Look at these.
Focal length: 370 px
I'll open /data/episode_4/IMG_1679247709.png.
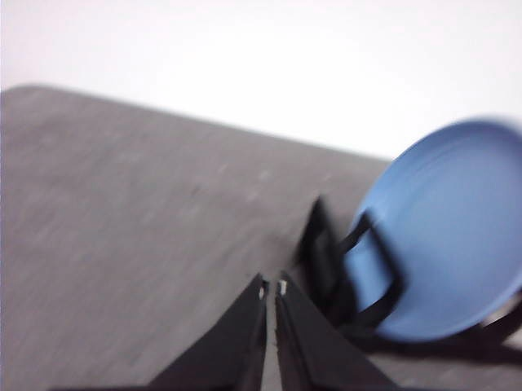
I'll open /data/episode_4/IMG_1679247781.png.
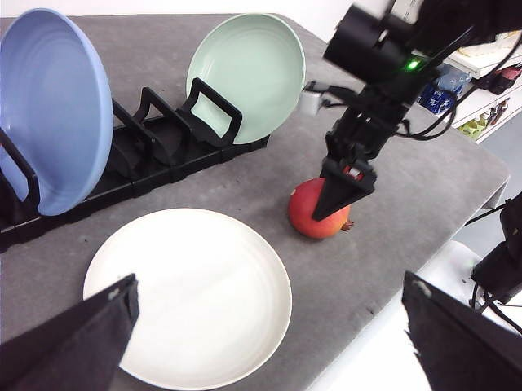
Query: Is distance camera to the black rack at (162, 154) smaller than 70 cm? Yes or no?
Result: yes
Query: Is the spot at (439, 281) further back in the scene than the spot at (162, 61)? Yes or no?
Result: no
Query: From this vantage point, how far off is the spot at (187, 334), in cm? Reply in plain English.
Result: From the viewpoint of this photo, the spot at (187, 334) is 36 cm away.
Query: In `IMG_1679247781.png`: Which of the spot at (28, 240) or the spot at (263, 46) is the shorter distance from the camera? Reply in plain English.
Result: Looking at the spot at (28, 240) and the spot at (263, 46), what sits nearer the lens is the spot at (28, 240).
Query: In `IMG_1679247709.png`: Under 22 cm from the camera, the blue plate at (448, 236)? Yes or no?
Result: no
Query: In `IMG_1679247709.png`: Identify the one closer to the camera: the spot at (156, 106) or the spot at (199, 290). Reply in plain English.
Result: From the camera's viewpoint, the closer of the spot at (156, 106) and the spot at (199, 290) is the spot at (199, 290).
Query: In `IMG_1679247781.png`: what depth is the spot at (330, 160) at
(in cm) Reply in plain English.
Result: From where the picture was taken, the spot at (330, 160) is about 42 cm away.
